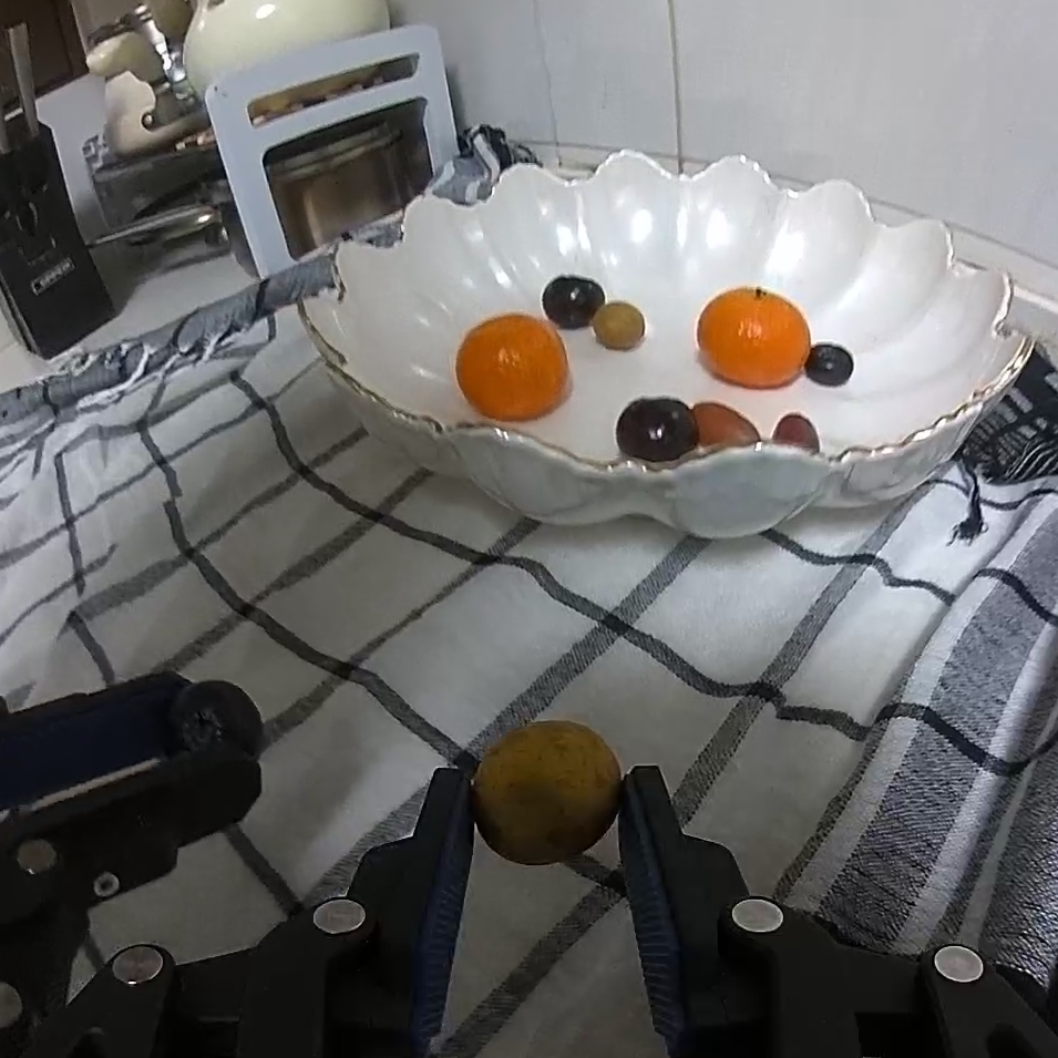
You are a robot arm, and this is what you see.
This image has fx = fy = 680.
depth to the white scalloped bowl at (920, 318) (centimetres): 25
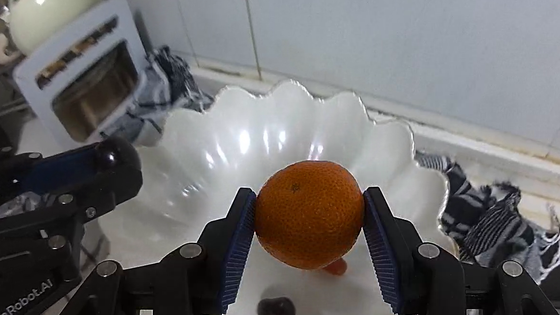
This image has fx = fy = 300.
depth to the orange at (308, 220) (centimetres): 10
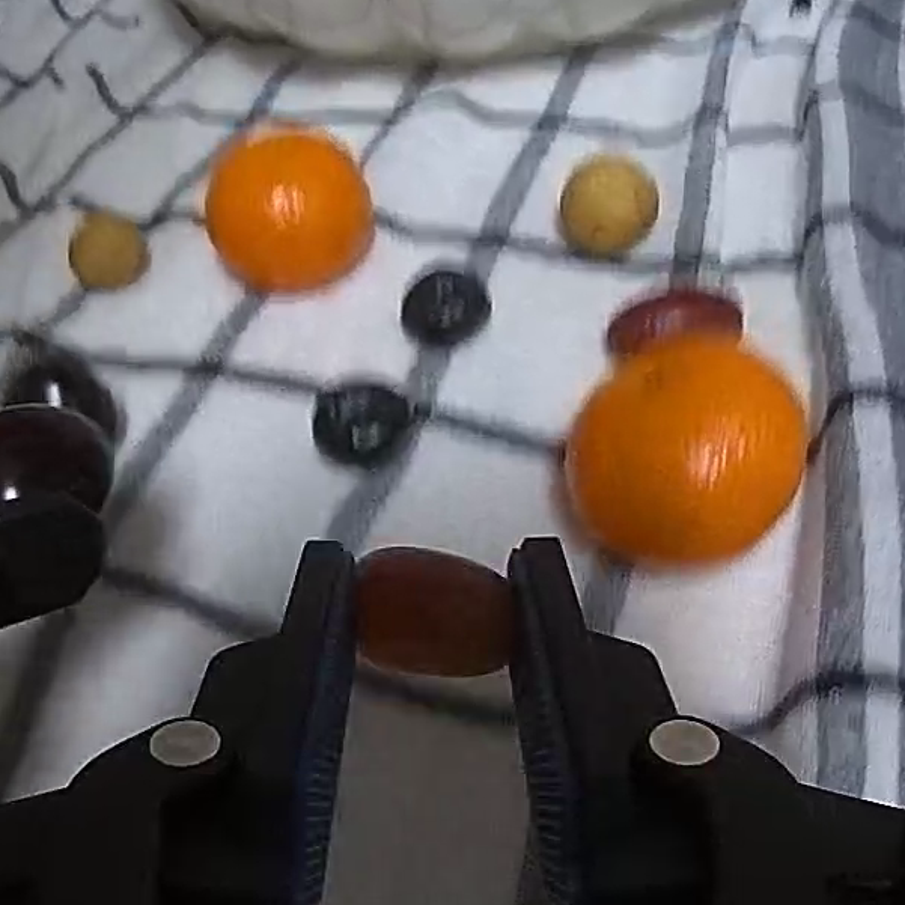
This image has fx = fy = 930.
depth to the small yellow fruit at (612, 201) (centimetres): 23
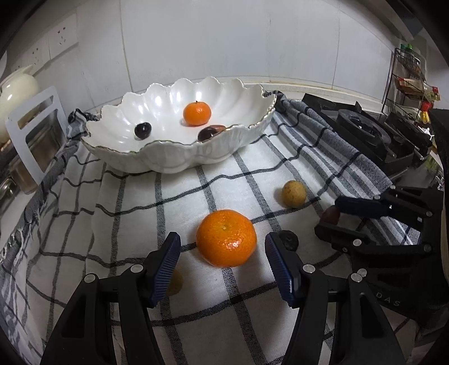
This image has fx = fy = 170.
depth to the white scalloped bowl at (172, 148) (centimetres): 13
